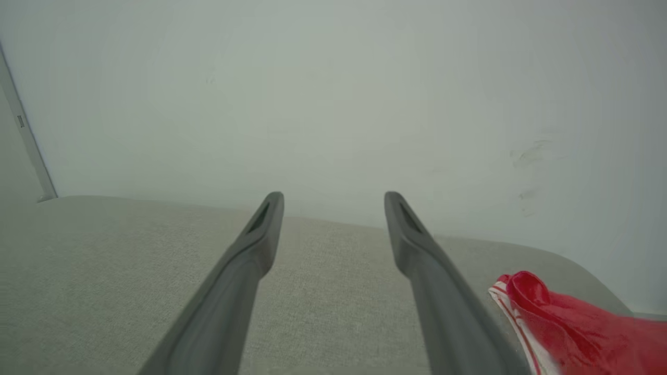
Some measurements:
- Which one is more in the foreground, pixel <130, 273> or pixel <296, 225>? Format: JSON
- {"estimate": "pixel <130, 273>"}
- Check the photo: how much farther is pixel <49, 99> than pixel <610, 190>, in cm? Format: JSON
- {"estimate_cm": 20.5}
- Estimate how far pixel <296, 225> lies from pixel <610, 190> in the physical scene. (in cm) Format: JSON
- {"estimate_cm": 68.6}
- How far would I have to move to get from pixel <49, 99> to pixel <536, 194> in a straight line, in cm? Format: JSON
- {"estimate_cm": 137.6}
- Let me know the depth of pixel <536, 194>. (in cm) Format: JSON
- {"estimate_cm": 56.4}
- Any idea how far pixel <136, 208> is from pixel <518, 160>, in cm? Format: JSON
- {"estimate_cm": 82.1}
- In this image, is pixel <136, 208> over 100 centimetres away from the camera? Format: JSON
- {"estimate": false}
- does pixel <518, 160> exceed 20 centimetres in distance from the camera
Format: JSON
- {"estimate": true}
